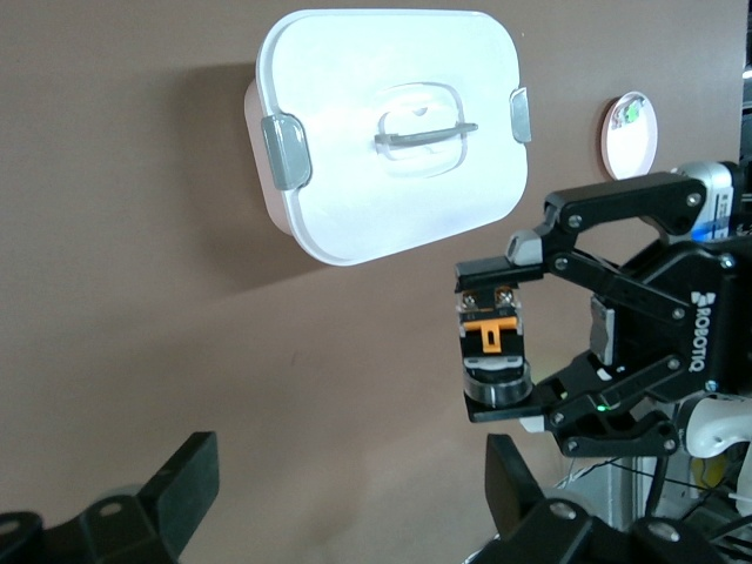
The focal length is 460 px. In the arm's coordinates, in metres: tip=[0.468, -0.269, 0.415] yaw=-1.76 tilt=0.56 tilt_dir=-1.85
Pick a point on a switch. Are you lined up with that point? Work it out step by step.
Switch: pixel (492, 338)
Spot straight below the gripper: (173, 302)
Error right in the picture ≈ 0.097 m
Error up in the picture ≈ 0.025 m (as if seen from straight overhead; perspective puts the point's pixel below the landing spot)
Picture right, in the arm's axes = (cos(yaw), sin(yaw)) = (cos(-1.76), sin(-1.76)) = (-0.188, -0.982)
Picture up, in the arm's axes = (-sin(yaw), cos(yaw)) = (0.982, -0.188)
Move = error right × picture right + error up × picture up = 0.097 × (-0.188, -0.982) + 0.025 × (0.982, -0.188) = (0.006, -0.100) m
New position = tip + move = (0.468, -0.269) + (0.006, -0.100) = (0.474, -0.369) m
Distance to move = √(0.006² + (-0.100)²) = 0.100 m
Lined up (within 0.02 m)? 0.100 ≥ 0.02, so no
